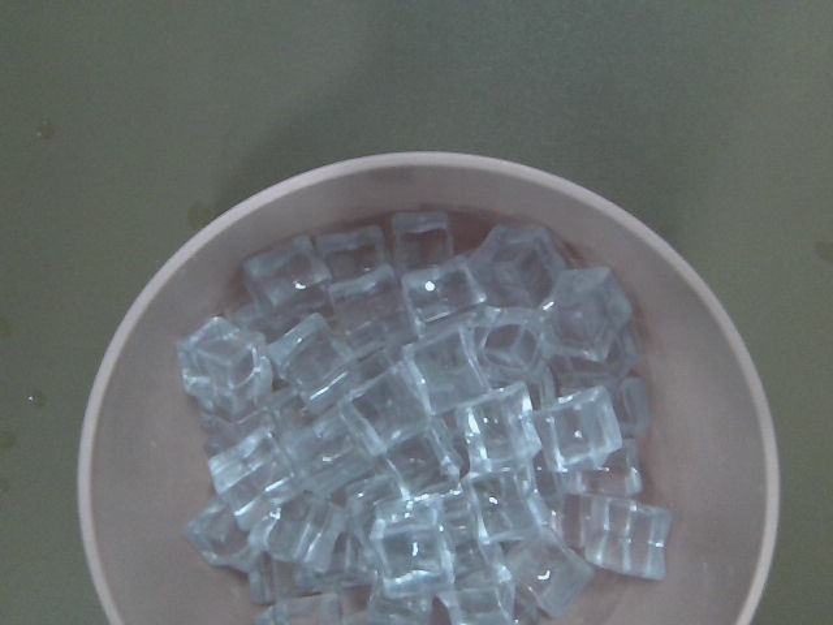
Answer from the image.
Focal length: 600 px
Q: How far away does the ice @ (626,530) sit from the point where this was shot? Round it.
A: 22 cm
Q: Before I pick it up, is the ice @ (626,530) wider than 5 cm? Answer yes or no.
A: no
